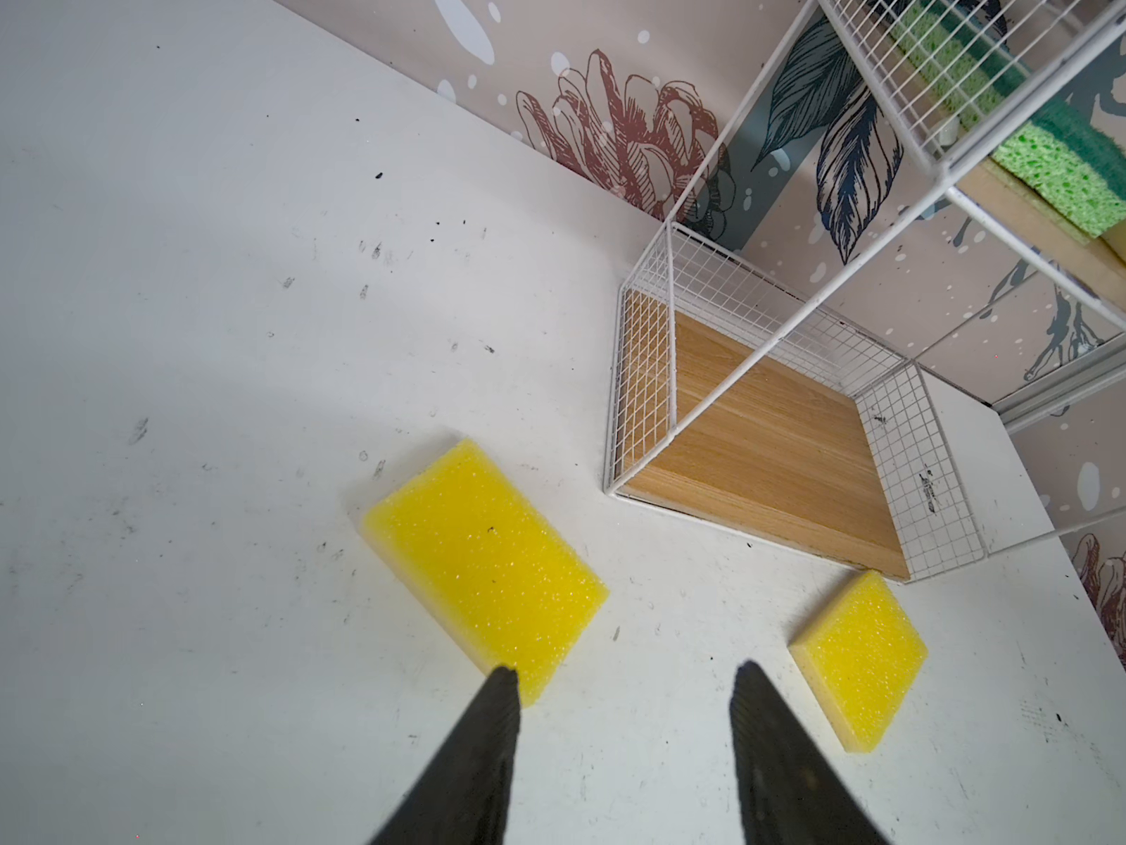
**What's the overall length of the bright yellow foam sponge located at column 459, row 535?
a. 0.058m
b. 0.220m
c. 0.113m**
c

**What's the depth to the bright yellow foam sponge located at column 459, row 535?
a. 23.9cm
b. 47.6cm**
a

